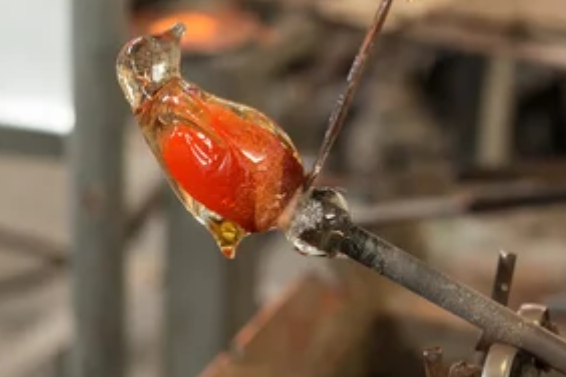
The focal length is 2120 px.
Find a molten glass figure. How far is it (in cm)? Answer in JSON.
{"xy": [209, 143], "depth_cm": 98.7}
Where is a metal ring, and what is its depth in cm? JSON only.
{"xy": [504, 375], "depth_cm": 95.5}
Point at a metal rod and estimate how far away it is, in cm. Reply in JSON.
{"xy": [354, 77], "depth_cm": 102.8}
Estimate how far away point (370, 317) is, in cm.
150.3
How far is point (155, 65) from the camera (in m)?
1.006
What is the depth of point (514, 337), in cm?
97.1
